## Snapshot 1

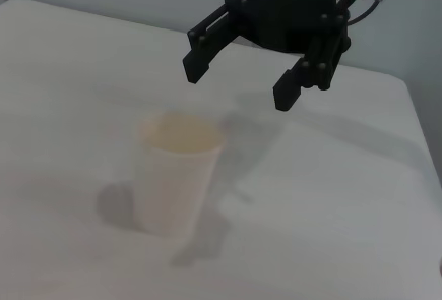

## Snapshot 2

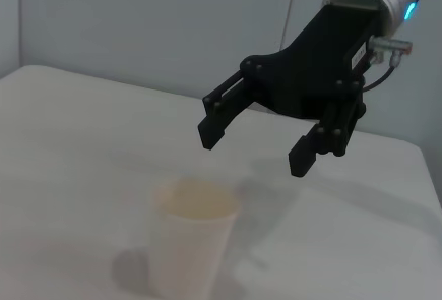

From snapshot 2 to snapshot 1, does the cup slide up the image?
yes
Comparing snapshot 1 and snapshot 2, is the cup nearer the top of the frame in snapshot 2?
no
